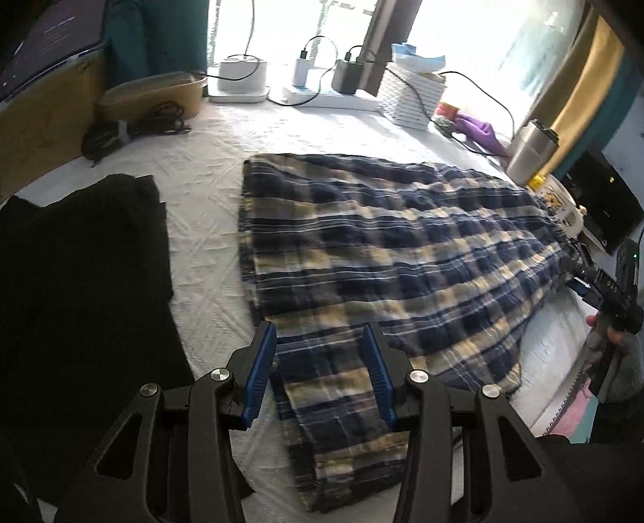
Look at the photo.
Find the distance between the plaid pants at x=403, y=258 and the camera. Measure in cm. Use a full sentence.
Relative to the camera, the plaid pants at x=403, y=258 sits at a depth of 18.4 cm.
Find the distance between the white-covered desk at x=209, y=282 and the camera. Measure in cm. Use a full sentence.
Relative to the camera, the white-covered desk at x=209, y=282 sits at a depth of 15.5 cm.
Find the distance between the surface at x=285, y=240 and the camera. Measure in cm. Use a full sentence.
Relative to the camera, the surface at x=285, y=240 sits at a depth of 16.9 cm.
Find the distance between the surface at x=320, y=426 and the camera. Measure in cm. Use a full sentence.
Relative to the camera, the surface at x=320, y=426 sits at a depth of 11.5 cm.
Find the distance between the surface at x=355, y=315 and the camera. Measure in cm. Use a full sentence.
Relative to the camera, the surface at x=355, y=315 sits at a depth of 15.5 cm.
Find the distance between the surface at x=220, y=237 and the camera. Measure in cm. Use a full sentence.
Relative to the camera, the surface at x=220, y=237 sits at a depth of 17.7 cm.
